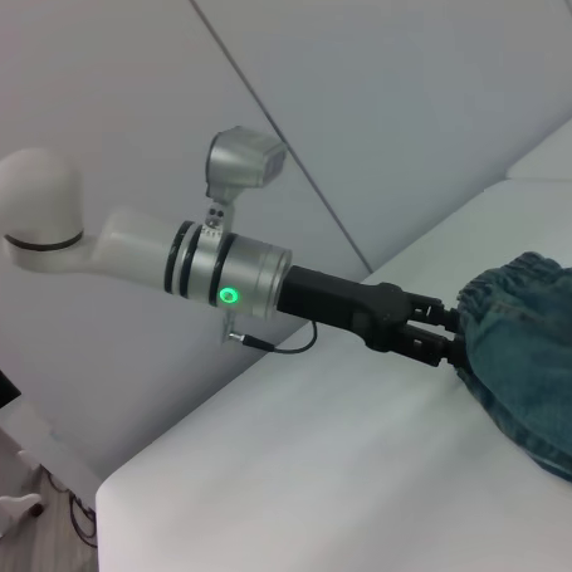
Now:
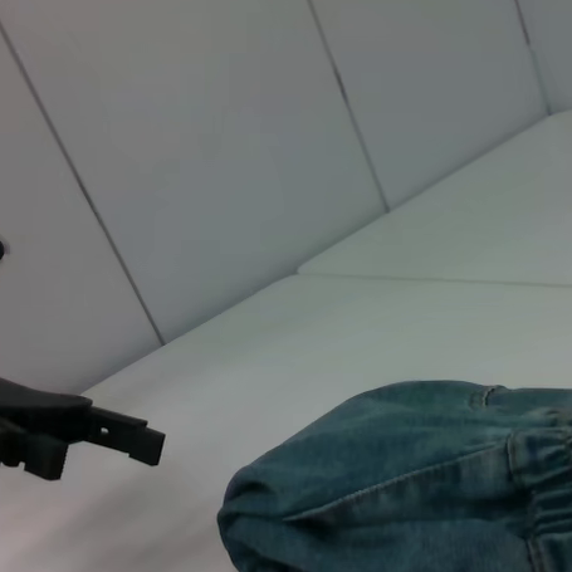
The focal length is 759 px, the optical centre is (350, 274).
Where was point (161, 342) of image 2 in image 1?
[369, 268]
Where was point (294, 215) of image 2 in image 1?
[497, 112]
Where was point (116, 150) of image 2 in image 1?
[299, 77]
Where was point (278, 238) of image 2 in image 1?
[481, 141]
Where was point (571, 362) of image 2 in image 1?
out of view
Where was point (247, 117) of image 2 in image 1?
[432, 10]
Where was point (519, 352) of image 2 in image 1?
out of view
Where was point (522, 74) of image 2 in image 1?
out of view
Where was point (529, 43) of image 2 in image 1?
out of view
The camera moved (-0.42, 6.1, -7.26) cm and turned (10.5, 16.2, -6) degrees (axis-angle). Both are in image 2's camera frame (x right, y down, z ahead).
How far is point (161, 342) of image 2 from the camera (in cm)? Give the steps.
In image 1: (369, 268)
Lens distortion: small
With the camera's turn undone = (369, 268) rotated by (-10.5, -16.2, 6) degrees = (141, 402)
Shift in y = 402 - 342 = 60 px
Pixels from centre = 402 - 274 = 128 px
Depth = (focal length * move down - pixels from centre * move ahead) / shift = (759 * 6.1 - 128 * (-7.26)) / 60 = (4629.9 - (-929.28)) / 60 = 5559.18 / 60 = 92.7 cm
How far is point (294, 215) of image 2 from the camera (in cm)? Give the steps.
In image 1: (497, 112)
Lens distortion: small
With the camera's turn undone = (497, 112) rotated by (-10.5, -16.2, 6) degrees = (288, 260)
Shift in y = 260 - 215 = 45 px
Pixels from centre = 260 - 274 = -14 px
Depth = (focal length * move down - pixels from centre * move ahead) / shift = (759 * 6.1 - (-14) * (-7.26)) / 45 = (4629.9 - 101.64) / 45 = 4528.26 / 45 = 100.6 cm
